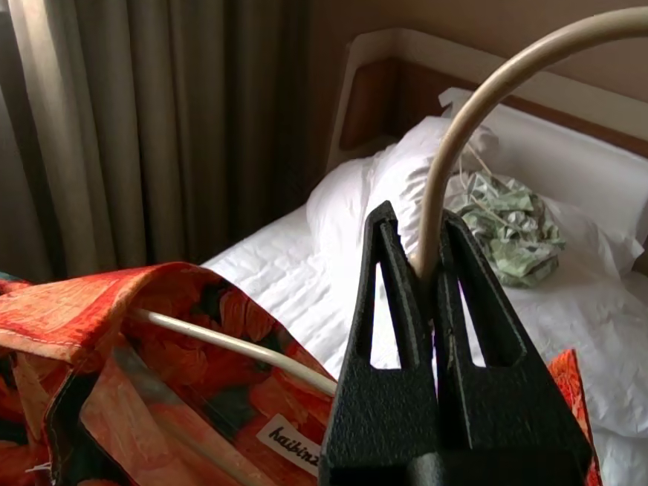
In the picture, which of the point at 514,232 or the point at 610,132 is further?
the point at 610,132

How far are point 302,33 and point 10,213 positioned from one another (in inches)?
50.14

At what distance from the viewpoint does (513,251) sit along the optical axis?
97.1 cm

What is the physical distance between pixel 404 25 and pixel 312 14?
454mm

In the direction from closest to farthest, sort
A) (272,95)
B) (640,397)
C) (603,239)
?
(640,397), (603,239), (272,95)

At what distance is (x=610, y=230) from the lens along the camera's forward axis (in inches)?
53.01

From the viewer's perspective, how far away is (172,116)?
1.78 m

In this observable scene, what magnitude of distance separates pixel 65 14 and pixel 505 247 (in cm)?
137.5

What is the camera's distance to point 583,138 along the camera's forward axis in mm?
1351

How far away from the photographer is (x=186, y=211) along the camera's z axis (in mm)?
1962

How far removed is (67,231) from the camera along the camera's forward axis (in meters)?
1.67

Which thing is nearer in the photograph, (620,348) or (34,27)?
(620,348)

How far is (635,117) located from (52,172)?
1811mm

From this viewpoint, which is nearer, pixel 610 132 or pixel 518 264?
pixel 518 264

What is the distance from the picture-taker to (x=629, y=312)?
1011 mm

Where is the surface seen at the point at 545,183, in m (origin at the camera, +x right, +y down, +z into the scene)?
(0.685, -0.183, 1.415)

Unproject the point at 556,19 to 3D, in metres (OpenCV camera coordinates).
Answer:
(0.712, -0.688, 1.386)

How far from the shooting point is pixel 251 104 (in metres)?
2.01

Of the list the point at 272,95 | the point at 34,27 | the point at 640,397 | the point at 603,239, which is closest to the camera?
the point at 640,397

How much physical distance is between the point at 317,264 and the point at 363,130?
592 millimetres

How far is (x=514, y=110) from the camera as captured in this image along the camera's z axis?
145.8 centimetres

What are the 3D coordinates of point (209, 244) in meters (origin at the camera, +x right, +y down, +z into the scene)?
(-0.479, 0.005, 2.114)

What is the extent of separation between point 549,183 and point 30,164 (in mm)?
1671
